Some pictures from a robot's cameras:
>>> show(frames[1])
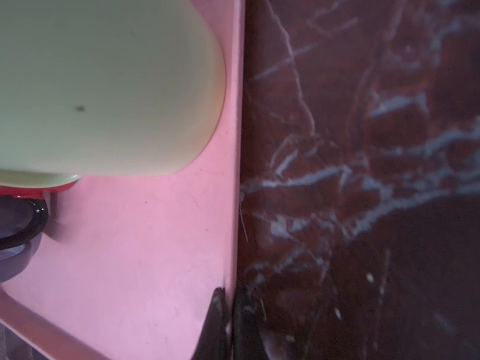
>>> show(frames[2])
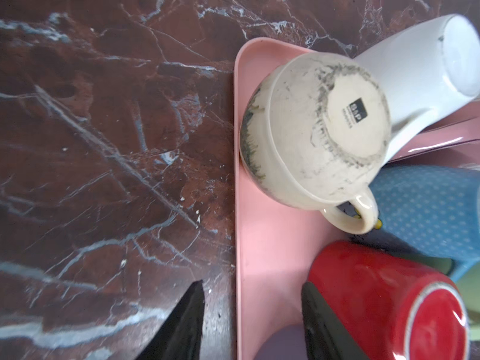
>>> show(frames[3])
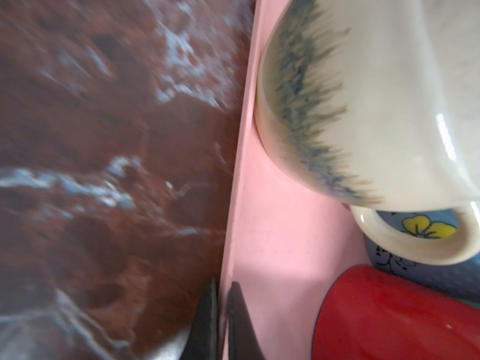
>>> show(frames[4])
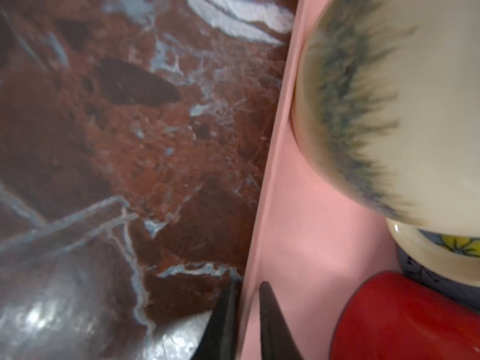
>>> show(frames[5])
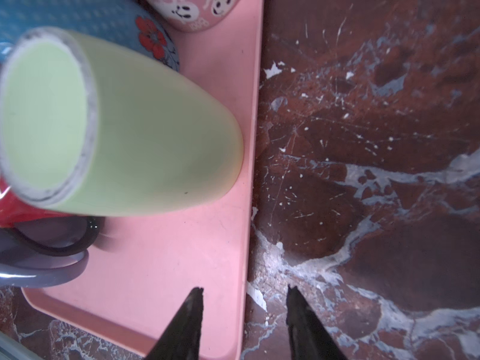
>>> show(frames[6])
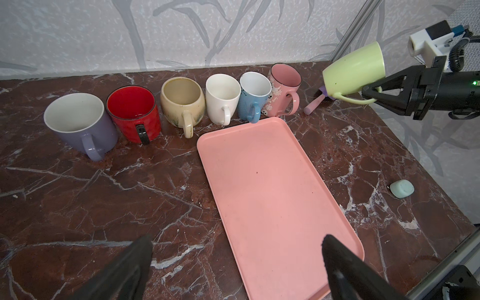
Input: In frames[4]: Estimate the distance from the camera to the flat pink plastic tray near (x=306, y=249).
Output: It's 4.4 inches away.
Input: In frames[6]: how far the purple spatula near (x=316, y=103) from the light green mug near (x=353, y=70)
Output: Roughly 8.4 inches.
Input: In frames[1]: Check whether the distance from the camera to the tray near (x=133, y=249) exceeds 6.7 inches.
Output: No
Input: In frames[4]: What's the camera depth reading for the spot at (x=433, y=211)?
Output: Somewhere near 2.1 inches.
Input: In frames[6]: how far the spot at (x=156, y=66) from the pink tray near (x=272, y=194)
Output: Around 20.1 inches, point to point.
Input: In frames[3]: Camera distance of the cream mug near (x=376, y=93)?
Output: Its depth is about 2.0 inches.
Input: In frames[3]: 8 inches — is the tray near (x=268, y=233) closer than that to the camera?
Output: Yes
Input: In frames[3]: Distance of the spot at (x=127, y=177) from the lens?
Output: About 3.2 inches from the camera.
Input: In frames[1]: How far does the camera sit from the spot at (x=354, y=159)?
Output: 3.1 inches.
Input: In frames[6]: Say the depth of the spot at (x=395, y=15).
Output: Around 23.0 inches.
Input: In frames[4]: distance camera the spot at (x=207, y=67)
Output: Its depth is about 3.4 inches.
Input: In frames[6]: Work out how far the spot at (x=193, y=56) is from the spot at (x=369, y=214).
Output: My estimate is 26.2 inches.
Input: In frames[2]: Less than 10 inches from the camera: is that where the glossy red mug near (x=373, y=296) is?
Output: Yes
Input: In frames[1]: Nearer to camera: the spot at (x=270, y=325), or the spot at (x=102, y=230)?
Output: The spot at (x=270, y=325) is closer to the camera.
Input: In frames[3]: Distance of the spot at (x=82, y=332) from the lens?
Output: Close to 2.9 inches.
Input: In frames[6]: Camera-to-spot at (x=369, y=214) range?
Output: 16.7 inches.
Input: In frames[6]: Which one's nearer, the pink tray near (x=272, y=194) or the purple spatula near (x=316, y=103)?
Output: Going with the pink tray.
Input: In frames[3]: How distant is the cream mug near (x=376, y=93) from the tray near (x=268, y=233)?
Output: About 2.9 inches apart.
